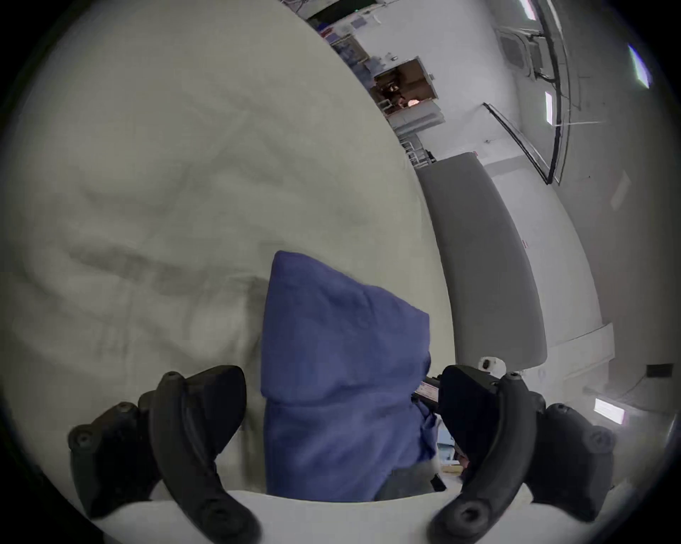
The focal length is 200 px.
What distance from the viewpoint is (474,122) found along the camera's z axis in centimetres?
511.0

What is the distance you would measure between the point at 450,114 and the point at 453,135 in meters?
0.974

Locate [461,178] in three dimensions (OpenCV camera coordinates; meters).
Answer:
(0.831, -0.650, 1.134)

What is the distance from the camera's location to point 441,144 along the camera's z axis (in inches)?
251.45

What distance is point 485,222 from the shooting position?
964 mm

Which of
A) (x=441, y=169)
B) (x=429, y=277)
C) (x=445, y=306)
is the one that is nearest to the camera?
(x=429, y=277)

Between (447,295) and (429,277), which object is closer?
(429,277)

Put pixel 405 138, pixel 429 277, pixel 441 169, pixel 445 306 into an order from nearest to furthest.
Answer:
1. pixel 429 277
2. pixel 445 306
3. pixel 441 169
4. pixel 405 138

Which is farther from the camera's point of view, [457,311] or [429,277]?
[457,311]

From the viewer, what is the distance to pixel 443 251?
1081 mm

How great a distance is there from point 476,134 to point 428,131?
82.25 inches

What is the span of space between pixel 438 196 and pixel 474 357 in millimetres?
1027

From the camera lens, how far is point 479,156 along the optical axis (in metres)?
5.809

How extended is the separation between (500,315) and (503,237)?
0.437 meters

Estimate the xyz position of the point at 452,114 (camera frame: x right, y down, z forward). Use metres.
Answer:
(4.006, -5.706, 5.072)

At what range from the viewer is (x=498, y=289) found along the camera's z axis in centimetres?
82.6

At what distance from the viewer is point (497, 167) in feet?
18.160

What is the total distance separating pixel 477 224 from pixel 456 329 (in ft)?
2.029

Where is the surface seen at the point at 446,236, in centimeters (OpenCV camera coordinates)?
(63.0, -21.7, 109.7)

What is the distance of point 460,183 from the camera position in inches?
44.50

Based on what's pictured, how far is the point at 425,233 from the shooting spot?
0.806 m

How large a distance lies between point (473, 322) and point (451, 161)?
115.8cm

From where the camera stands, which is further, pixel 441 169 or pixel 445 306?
pixel 441 169
